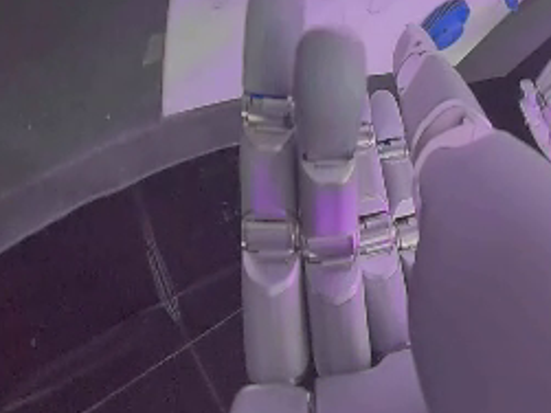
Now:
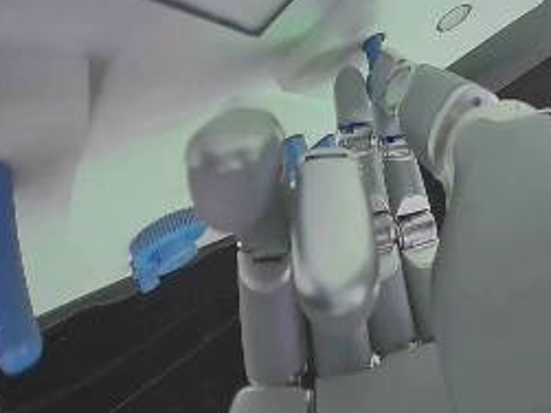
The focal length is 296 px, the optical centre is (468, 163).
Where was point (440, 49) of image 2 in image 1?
out of view
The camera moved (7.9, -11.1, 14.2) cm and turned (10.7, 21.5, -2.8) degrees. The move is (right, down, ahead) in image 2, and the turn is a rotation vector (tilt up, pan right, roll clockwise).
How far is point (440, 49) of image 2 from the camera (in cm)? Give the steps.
In image 1: out of view, so can't triangulate
Estimated depth ≈ 20.4 cm
